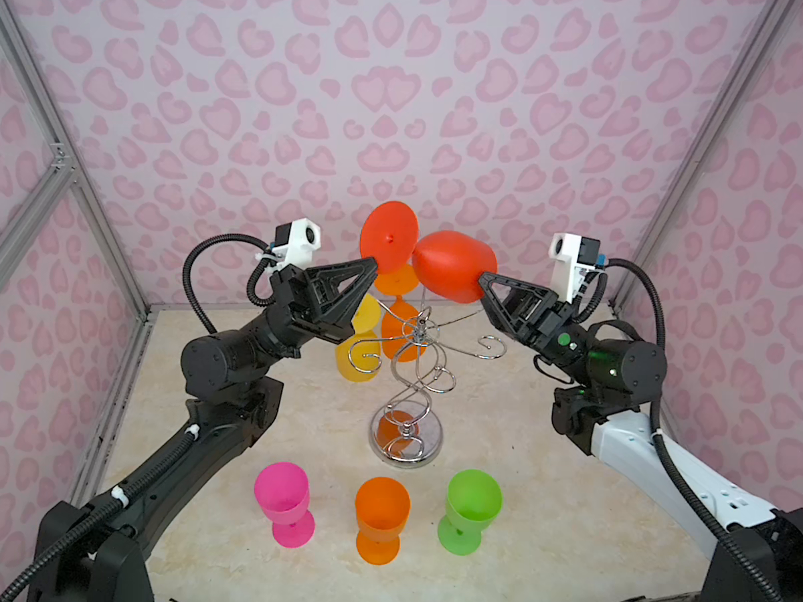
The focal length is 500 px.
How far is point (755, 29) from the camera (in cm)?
80.1
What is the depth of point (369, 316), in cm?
75.9
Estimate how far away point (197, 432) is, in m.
0.520
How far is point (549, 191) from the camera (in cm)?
103.4
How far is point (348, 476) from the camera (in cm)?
95.6
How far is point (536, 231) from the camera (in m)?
1.116
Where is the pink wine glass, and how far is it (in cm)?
(282, 489), 79.2 cm
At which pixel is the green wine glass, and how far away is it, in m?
(475, 501), 0.807 m
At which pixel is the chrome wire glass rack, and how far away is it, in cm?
(406, 433), 98.4 cm
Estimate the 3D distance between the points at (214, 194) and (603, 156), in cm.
78.0
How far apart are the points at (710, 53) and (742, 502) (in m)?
0.771
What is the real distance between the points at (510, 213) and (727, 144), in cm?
39.0
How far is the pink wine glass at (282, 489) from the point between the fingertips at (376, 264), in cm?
43.4
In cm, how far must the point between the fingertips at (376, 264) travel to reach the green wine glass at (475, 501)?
47.0
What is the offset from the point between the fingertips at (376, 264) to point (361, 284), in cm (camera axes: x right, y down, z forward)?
-1.5, 2.2, -0.4
